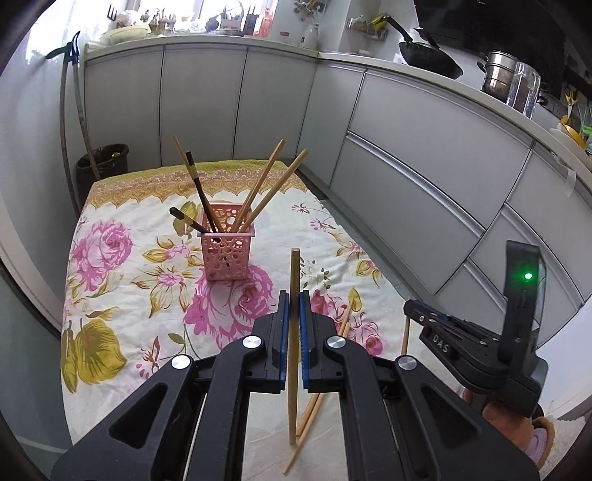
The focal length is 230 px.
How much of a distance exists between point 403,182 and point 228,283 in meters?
0.711

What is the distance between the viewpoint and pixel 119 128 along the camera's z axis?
0.732 m

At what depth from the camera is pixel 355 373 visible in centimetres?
6.3

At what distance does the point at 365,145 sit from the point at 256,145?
0.630m

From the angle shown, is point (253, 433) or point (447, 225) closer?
point (253, 433)

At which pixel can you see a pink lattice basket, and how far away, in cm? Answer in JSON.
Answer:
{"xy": [227, 255], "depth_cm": 31.5}

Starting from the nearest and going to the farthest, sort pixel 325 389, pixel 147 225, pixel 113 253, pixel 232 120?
pixel 325 389
pixel 113 253
pixel 147 225
pixel 232 120

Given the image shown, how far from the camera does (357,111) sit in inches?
33.84

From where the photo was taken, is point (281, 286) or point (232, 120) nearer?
point (281, 286)

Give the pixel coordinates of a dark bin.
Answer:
[104, 159]

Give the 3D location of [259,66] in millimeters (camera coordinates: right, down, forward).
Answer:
(-181, -871, 875)

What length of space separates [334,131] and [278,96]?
1.211 ft

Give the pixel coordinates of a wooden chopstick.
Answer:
(293, 388)

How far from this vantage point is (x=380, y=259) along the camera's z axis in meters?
0.957

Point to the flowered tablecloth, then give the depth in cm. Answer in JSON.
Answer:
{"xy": [121, 288], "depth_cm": 28.3}

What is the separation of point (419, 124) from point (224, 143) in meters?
0.945

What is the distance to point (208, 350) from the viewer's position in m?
0.259

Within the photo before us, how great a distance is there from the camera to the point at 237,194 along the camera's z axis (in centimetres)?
53.3

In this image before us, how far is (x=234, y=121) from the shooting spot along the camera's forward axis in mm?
1034

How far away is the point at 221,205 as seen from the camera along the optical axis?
0.332 m

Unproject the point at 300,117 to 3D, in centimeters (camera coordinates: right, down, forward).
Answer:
(2.9, -72.6, 119.5)
